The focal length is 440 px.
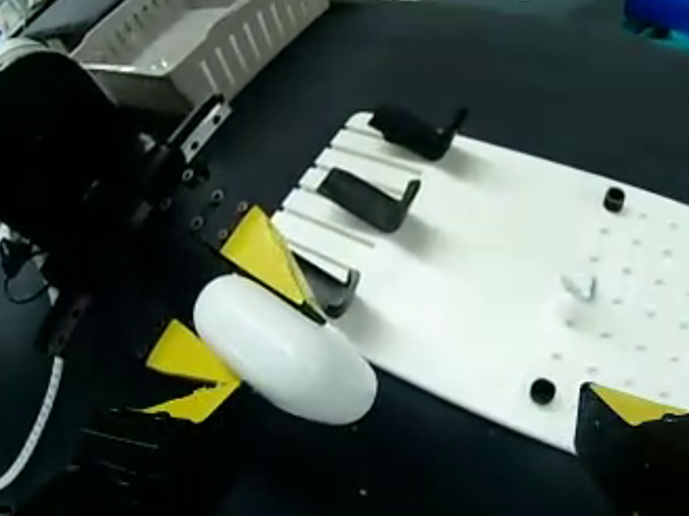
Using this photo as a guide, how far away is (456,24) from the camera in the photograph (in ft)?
1.229

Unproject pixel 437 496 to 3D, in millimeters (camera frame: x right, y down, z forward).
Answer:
(41, 117, 190)

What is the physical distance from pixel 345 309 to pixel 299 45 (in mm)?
327

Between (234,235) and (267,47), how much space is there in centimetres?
33.6

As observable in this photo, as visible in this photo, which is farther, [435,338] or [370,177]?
[370,177]

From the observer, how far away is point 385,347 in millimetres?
231

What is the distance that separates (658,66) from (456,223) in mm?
236

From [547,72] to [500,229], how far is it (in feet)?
0.539

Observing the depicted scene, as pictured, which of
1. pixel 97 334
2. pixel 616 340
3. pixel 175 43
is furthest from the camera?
pixel 175 43

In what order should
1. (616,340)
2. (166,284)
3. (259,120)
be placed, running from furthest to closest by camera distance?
(259,120), (616,340), (166,284)

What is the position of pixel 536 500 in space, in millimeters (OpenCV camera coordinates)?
(85, 117, 172)

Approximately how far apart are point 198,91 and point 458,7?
0.896 ft

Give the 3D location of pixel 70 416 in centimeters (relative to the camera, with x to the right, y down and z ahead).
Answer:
(-22.1, 12.6, 28.7)

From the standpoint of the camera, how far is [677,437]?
0.059 metres

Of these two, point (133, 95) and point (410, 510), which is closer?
point (410, 510)

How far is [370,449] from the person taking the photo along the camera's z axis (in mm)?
213

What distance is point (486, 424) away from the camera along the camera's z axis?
0.656 ft

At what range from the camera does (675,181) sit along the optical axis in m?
0.223

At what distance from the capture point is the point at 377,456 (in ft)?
0.690

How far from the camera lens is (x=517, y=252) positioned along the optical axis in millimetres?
231

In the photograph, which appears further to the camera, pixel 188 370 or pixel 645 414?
pixel 188 370

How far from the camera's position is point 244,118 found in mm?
391

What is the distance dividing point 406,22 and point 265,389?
1.312ft
